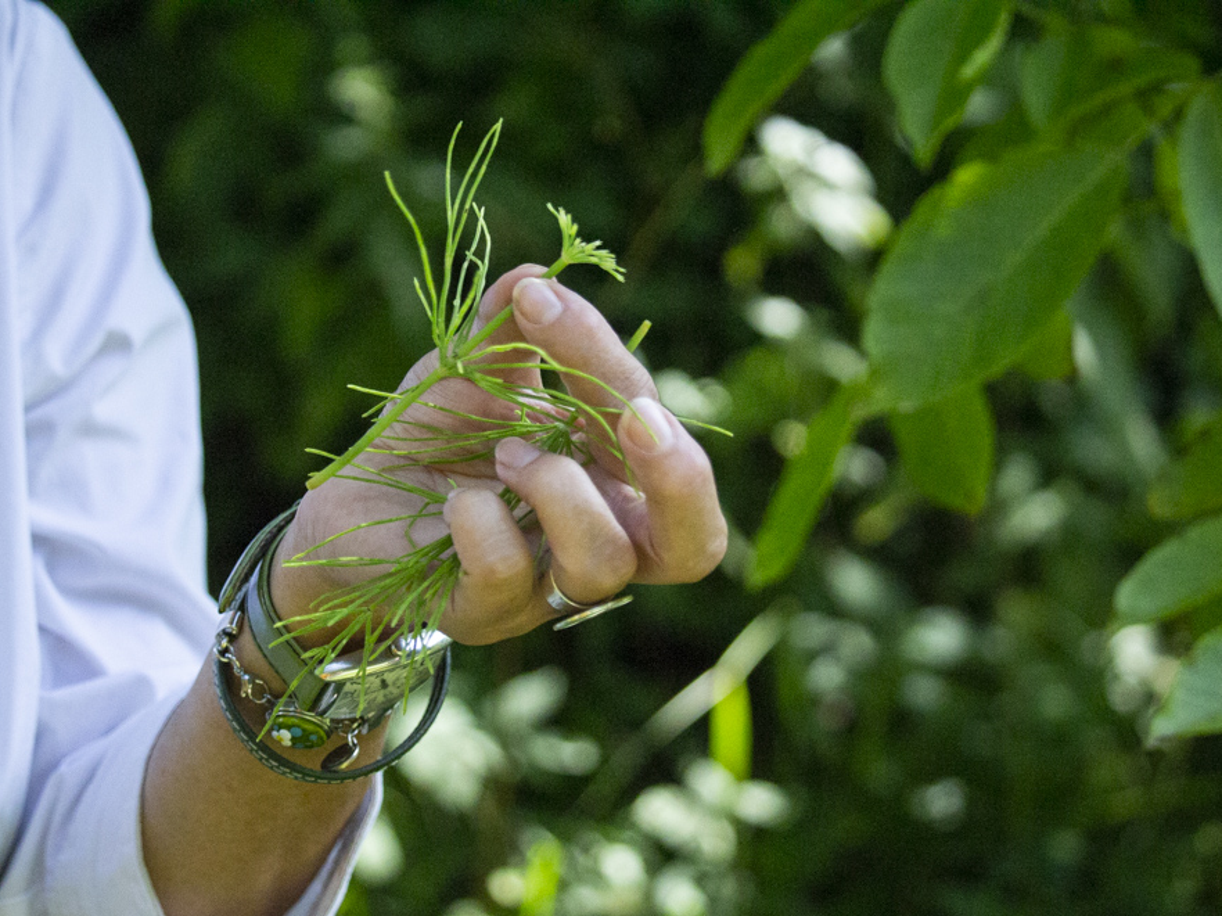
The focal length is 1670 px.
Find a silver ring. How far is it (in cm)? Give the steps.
Pixel: (578, 609)
Opposite edges: (547, 603), (633, 599)
Size in the image = sqrt((633 - 547)**2 + (603 - 599)**2) = 86 px
True size ~ 1.7 cm
Distance from the camera = focal length * true size / size in the image = 1670 * 1.7 / 86 = 33.0 cm
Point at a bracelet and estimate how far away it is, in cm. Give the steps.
Pixel: (312, 682)
Opposite edges: (220, 604), (412, 746)
Size in the image = sqrt((412 - 220)**2 + (746 - 604)**2) = 239 px
True size ~ 5.4 cm
Distance from the camera = focal length * true size / size in the image = 1670 * 5.4 / 239 = 37.7 cm
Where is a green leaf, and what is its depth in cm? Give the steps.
Pixel: (987, 266)
Opposite edges: (879, 385), (1106, 147)
Size in the image = sqrt((1106 - 879)**2 + (385 - 147)**2) = 329 px
True size ~ 7.8 cm
Distance from the camera = focal length * true size / size in the image = 1670 * 7.8 / 329 = 39.6 cm
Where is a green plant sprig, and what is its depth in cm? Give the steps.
Pixel: (473, 363)
Opposite edges: (265, 729), (498, 122)
Size in the image = sqrt((498 - 265)**2 + (729 - 122)**2) = 650 px
True size ~ 13.5 cm
Distance from the camera = focal length * true size / size in the image = 1670 * 13.5 / 650 = 34.7 cm
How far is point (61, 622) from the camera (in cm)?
45.4
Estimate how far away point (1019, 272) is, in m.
0.391
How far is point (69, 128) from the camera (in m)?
0.481
